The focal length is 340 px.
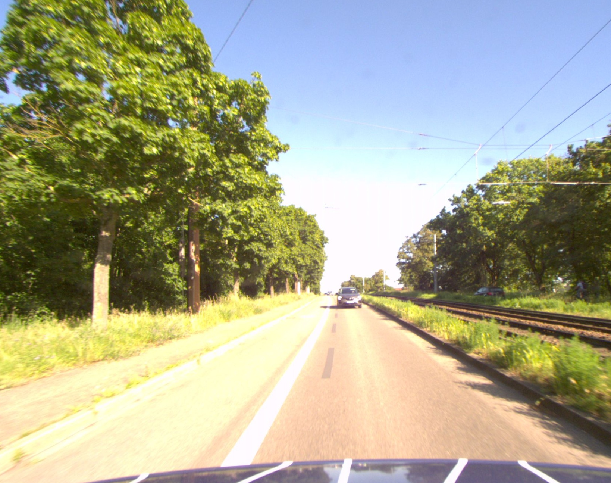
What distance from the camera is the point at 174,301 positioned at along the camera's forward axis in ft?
72.7

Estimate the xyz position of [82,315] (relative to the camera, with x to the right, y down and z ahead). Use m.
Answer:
(-8.85, 3.09, 14.79)

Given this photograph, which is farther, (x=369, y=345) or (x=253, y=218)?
(x=253, y=218)

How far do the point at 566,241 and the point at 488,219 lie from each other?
12.6m

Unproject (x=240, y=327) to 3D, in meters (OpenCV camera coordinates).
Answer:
(-2.56, 3.54, 14.02)

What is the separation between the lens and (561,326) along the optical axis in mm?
10645

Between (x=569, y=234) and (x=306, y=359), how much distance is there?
26.0 meters

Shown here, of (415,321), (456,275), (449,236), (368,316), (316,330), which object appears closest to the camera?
(415,321)

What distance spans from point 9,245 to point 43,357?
6400 mm

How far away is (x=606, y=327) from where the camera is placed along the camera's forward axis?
10381 millimetres

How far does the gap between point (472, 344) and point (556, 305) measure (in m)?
13.0

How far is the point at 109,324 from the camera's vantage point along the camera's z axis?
31.7ft

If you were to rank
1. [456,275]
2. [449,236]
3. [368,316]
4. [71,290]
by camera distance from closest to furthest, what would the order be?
[71,290]
[368,316]
[449,236]
[456,275]

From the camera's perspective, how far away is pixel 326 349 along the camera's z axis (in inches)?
351

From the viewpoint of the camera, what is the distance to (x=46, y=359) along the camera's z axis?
21.3 ft

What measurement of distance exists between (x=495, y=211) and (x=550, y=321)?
2714cm

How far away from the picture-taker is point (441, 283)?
72.9 m

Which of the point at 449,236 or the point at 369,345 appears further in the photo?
the point at 449,236

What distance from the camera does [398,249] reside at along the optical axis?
216 ft

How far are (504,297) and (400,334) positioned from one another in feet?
48.5

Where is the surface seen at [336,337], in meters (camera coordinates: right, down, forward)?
(1.08, 3.18, 10.85)

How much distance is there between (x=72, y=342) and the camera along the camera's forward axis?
7908 millimetres

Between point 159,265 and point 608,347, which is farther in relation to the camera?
point 159,265
